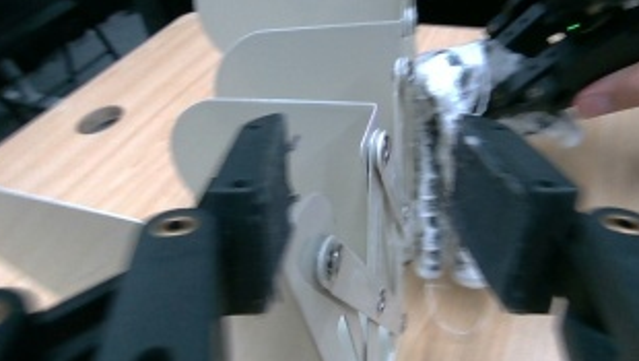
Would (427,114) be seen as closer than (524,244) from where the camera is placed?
No

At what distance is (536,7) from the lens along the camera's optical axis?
231 mm

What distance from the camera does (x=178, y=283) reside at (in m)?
0.06

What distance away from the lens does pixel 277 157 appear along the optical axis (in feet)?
0.30

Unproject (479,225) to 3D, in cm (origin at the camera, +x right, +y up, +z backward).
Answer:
(3.3, -0.9, -9.0)

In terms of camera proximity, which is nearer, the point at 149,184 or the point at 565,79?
the point at 565,79

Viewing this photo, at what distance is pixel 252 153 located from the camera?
0.09m

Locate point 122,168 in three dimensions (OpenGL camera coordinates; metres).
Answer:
(-0.178, 0.012, -0.414)

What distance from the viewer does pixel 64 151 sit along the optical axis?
0.45m

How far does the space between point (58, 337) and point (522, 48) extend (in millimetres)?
248

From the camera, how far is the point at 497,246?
82mm

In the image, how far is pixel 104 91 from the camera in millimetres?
529

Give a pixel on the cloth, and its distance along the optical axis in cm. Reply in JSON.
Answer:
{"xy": [452, 83], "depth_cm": 21.0}

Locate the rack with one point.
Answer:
(318,71)

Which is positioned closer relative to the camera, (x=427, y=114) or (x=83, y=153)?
(x=427, y=114)

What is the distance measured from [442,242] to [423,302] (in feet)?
0.19

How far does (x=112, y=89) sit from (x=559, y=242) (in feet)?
1.79

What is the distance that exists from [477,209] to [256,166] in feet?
0.15

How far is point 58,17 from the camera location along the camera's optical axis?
152.2cm
